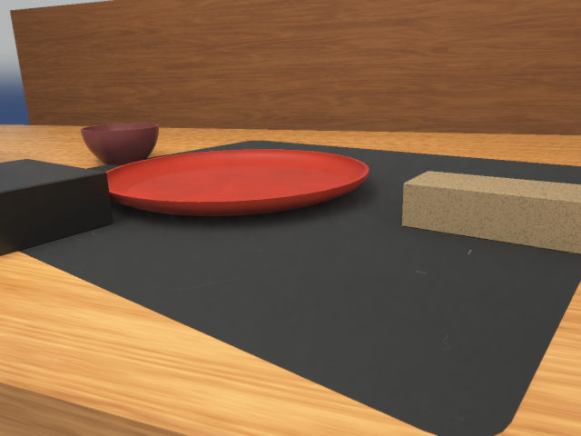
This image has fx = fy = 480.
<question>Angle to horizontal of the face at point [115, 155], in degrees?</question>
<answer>approximately 54 deg</answer>
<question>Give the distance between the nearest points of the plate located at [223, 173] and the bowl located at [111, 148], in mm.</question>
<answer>approximately 71 mm</answer>
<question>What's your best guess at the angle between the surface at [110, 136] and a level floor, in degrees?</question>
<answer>approximately 83 deg</answer>
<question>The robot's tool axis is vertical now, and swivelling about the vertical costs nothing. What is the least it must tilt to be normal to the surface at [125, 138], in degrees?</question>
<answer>approximately 79 deg</answer>
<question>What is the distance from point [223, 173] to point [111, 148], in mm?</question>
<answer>approximately 147 mm</answer>
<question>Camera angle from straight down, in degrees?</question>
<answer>approximately 74 deg</answer>
